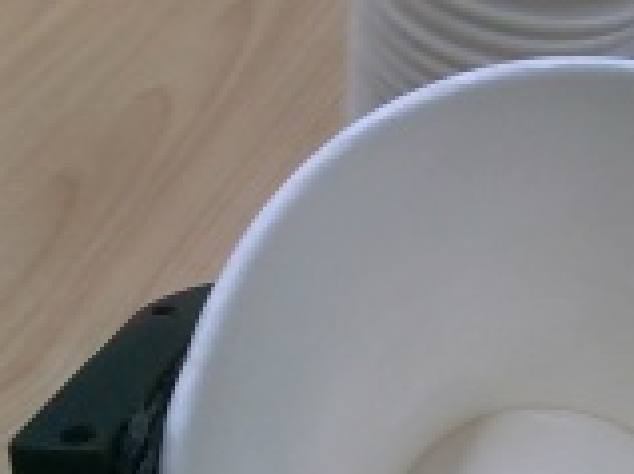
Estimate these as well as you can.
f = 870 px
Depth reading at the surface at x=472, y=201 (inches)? 3.6
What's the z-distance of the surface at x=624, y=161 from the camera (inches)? 3.4
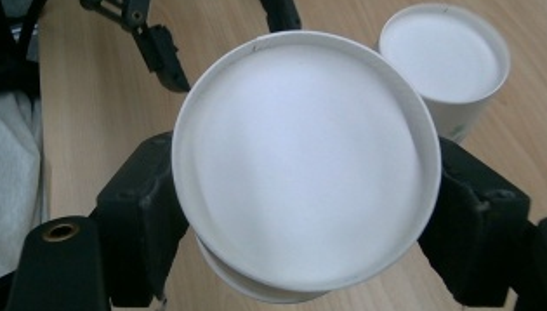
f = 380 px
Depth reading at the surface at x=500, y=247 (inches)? 2.8
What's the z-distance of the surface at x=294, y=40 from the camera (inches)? 3.1
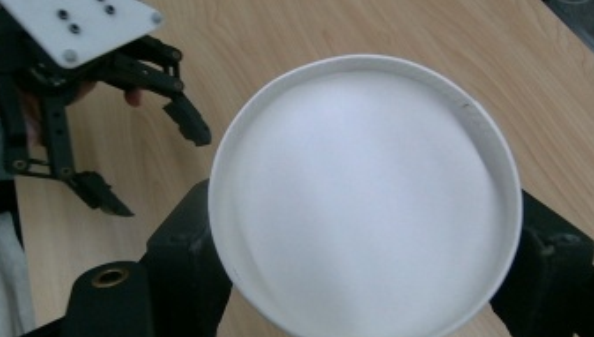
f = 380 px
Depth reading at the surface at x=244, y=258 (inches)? 2.9
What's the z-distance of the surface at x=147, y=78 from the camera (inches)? 10.7
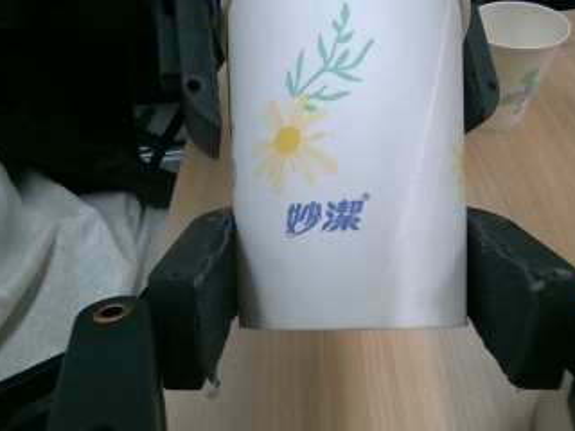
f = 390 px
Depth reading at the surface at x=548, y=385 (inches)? 2.7
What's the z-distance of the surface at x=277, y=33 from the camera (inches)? 3.2
